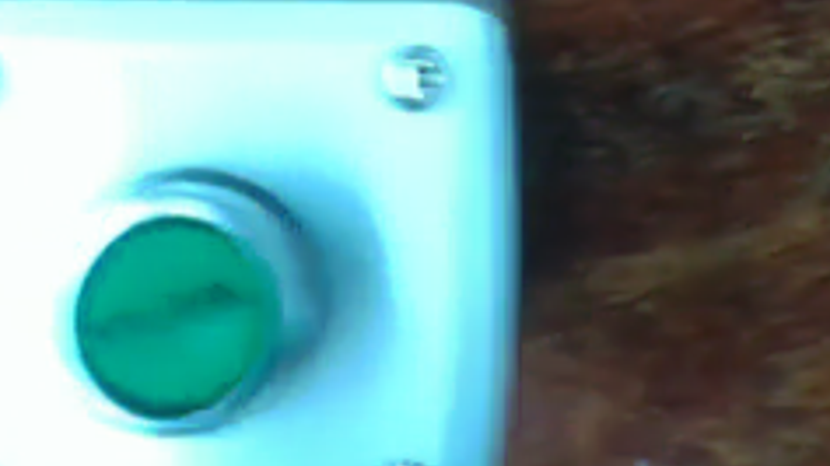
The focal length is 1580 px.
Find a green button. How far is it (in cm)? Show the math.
Location: (176, 324)
Edge pixels: (104, 391), (247, 247)
Apparent span = sqrt((247 - 104)^2 + (391 - 247)^2) = 203 px
Actual span ≈ 2.3 cm
Depth = focal length * actual span / apparent span = 1580 * 2.3 / 203 = 17.9 cm
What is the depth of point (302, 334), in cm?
18.3
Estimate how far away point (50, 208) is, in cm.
18.7
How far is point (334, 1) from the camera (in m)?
0.185
